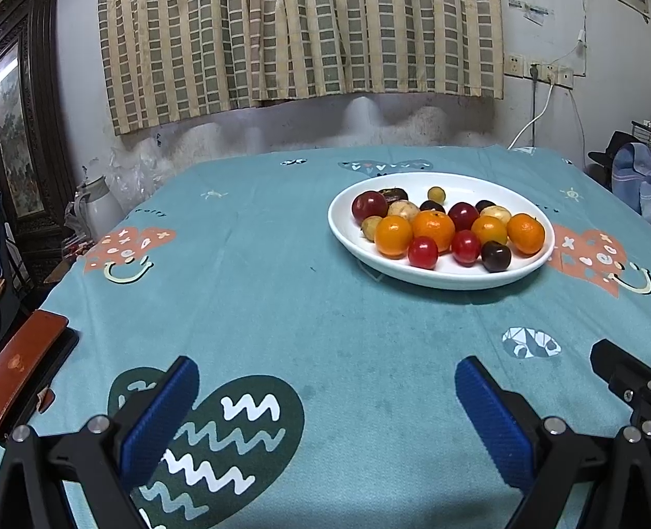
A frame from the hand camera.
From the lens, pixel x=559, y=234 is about 31.6 centimetres away.
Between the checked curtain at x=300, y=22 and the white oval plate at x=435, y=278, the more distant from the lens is the checked curtain.
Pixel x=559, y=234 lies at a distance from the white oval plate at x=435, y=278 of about 22.5 centimetres.
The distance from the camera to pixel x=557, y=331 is 20.8 centimetres.
